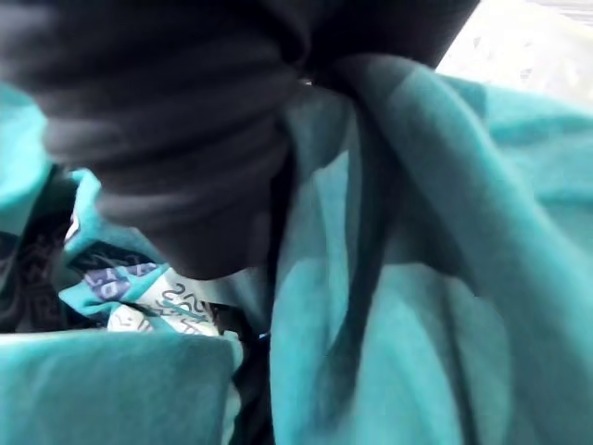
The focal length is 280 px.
Q1. Give me the range from the camera to the point at (572, 117). Use centimeters. Leave out the unit.
A1. 6.5

Q2. What depth does the camera see the point at (220, 167) at? Use centimeters. Leave out the unit.
A2. 5.2

Q3. Say how far the point at (229, 357) is from the point at (572, 117). Use centimeters. Leave out the unit.
A3. 9.6

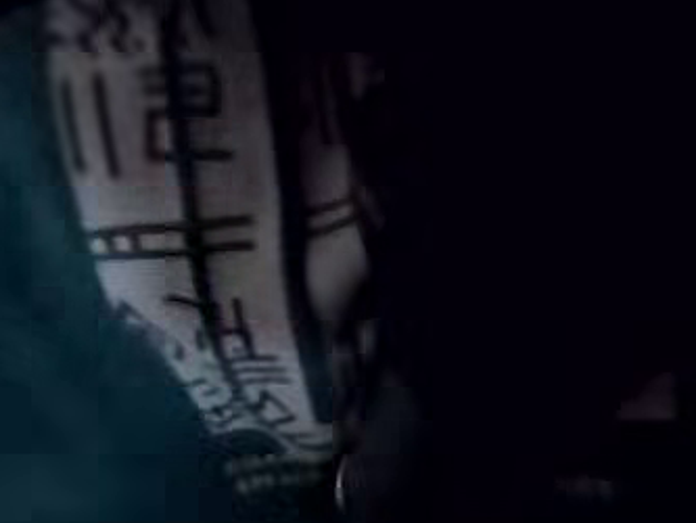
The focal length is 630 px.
Q4. Give me the range from the camera to the point at (245, 419). Use centimeters. Leave out the unit.
A4. 6.4

Q5. What depth does the camera see the point at (297, 411) at? Use centimeters. Leave out the unit.
A5. 6.3

Q6. Say how far the point at (258, 455) is from the white cloth at (187, 206). Use centimeters. Leave out the unit.
A6. 2.7

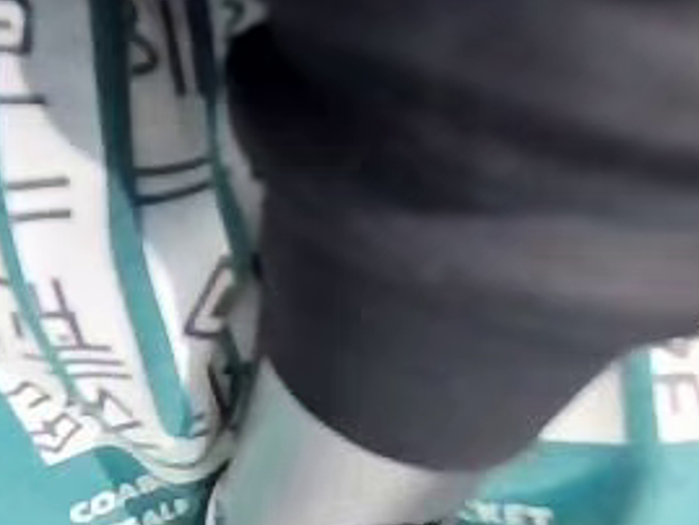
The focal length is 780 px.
Q7. Give me the range from the camera to the point at (310, 523). Use centimeters. Leave out the unit.
A7. 7.3

Q8. What depth does the camera see the point at (572, 458) at? Use centimeters. Leave out the unit.
A8. 9.1

Q9. Say how far the point at (71, 48) is from the point at (515, 508). Use centimeters. Leave out the unit.
A9. 7.0

